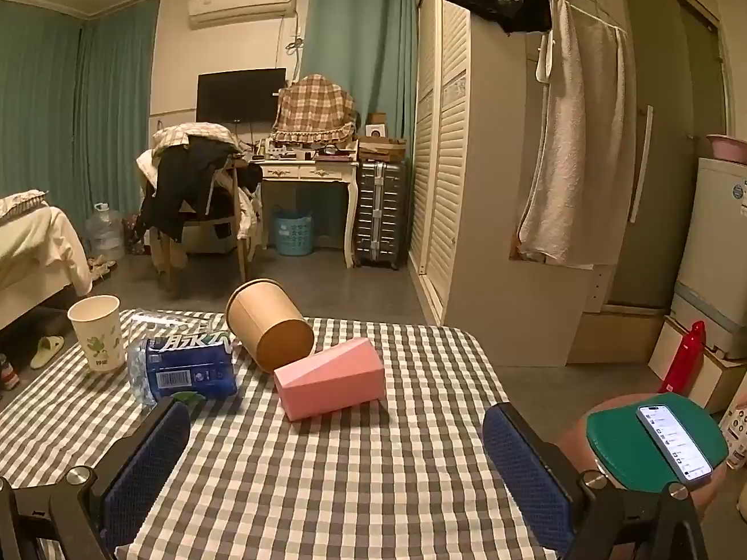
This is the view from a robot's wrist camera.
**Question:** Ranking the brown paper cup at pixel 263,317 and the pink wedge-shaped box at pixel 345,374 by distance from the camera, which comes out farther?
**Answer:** The brown paper cup

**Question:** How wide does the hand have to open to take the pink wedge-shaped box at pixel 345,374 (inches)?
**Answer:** 2.3 inches

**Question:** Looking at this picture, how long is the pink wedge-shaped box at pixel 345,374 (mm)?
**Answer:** 99 millimetres

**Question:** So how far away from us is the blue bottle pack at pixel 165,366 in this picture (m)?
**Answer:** 0.305 metres

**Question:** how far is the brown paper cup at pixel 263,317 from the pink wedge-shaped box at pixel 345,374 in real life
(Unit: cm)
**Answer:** 11.7 centimetres

